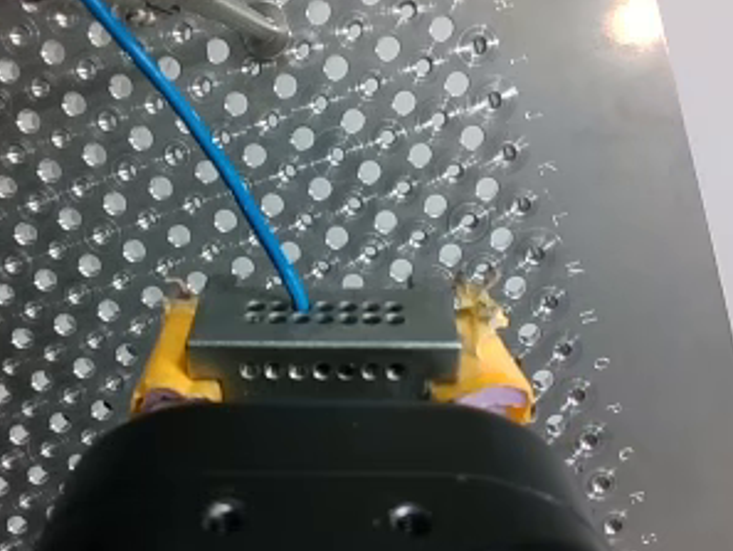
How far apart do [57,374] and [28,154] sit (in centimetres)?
9.3

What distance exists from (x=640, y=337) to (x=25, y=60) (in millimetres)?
260

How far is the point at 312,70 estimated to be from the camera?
27.5 cm

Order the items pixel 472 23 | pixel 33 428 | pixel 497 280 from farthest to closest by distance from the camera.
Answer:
pixel 33 428 → pixel 497 280 → pixel 472 23

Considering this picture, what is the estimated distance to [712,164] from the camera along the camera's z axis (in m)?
0.283

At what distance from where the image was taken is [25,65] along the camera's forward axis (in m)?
0.278

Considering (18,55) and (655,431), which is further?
(655,431)

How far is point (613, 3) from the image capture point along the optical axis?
26.6 cm

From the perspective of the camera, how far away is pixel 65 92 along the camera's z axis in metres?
0.280

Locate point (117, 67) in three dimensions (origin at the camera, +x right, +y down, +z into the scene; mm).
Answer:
(-95, -79, 277)

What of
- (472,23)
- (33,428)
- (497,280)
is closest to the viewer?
(472,23)

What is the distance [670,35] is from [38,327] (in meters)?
0.271

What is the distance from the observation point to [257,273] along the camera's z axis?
294mm

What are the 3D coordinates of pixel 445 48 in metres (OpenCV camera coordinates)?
(0.028, -0.082, 0.271)

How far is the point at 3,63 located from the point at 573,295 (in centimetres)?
23.8

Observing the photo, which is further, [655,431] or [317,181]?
[655,431]

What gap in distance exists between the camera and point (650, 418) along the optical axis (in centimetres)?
30.4

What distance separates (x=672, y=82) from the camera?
0.272 metres

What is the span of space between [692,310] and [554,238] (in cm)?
6.0

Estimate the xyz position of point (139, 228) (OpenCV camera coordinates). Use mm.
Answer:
(-91, -19, 292)

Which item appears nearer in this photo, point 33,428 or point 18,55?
point 18,55

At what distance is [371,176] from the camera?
0.283m

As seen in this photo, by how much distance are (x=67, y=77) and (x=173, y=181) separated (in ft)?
0.182
